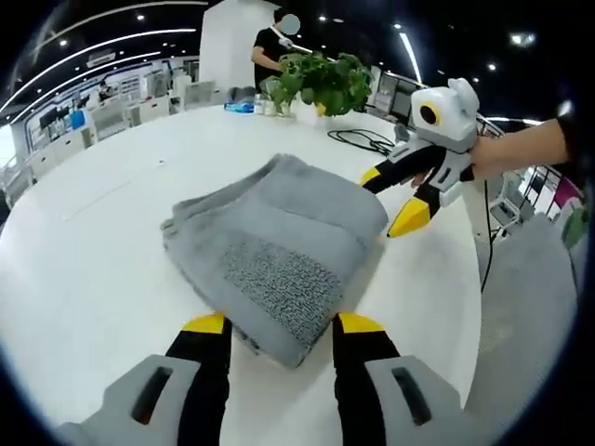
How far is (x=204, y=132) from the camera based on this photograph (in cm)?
47.1

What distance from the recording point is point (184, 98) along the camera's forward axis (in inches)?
73.91

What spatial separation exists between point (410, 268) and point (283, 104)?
65.9cm

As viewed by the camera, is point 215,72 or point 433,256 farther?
point 215,72

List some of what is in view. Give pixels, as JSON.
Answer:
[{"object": "grey towel", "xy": [279, 246]}]

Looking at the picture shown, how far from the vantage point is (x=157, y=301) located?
13.3 centimetres

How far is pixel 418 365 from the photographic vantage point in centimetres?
5.0

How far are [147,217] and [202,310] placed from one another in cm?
15.2

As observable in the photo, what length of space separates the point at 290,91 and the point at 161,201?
52.9cm

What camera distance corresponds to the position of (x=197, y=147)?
1.258 feet

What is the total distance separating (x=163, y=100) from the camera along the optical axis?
5.532ft

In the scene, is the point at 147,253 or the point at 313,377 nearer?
the point at 313,377

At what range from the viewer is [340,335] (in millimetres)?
86

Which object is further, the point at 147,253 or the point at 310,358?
the point at 147,253

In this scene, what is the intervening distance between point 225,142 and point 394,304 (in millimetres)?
447

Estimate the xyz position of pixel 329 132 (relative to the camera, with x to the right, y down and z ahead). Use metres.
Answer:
(0.128, -0.304, 0.584)

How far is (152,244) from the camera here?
6.94 inches

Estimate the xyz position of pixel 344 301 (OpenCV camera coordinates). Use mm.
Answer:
(48, 67, 161)
